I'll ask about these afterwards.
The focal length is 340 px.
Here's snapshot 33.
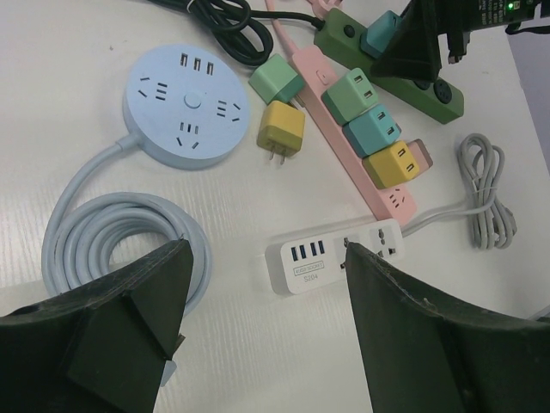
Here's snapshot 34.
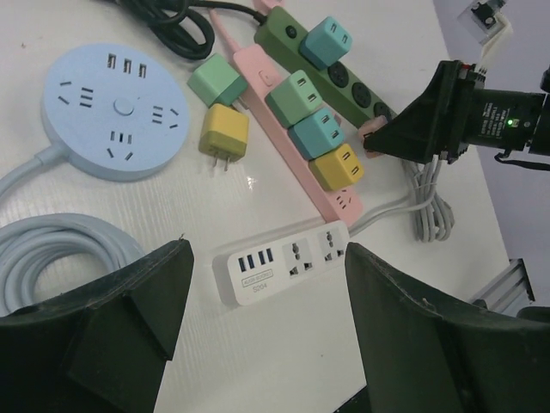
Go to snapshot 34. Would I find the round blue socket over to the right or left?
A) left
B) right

A)

